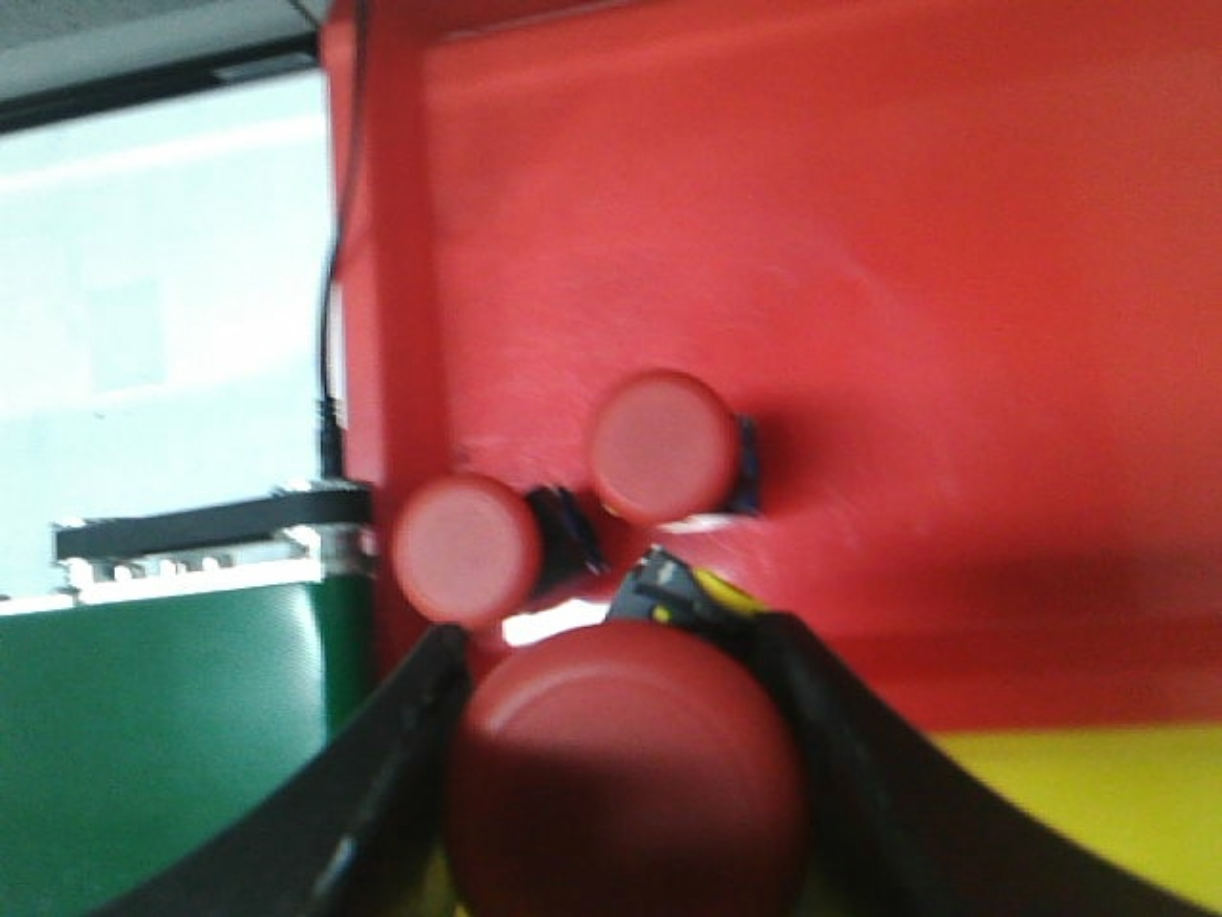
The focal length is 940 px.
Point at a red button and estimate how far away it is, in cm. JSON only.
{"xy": [663, 434], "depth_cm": 22.6}
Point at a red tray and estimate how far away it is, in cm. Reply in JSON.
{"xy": [919, 228], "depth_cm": 29.5}
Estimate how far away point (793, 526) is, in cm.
28.9
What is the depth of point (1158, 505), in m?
0.270
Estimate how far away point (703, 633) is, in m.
0.106
